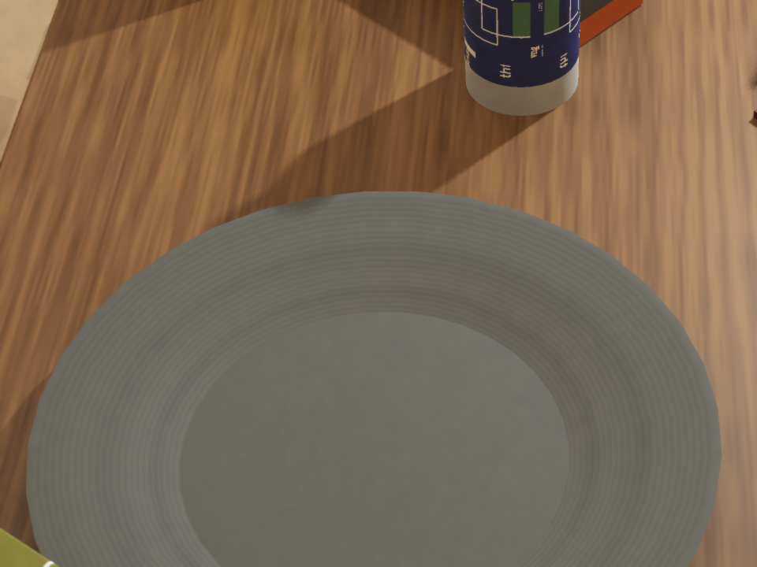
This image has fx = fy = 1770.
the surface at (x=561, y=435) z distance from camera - 23.5 inches
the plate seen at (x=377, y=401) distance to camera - 24.1 inches
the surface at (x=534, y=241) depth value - 25.4 inches
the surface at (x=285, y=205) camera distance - 26.1 inches
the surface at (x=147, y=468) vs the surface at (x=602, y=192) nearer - the surface at (x=147, y=468)
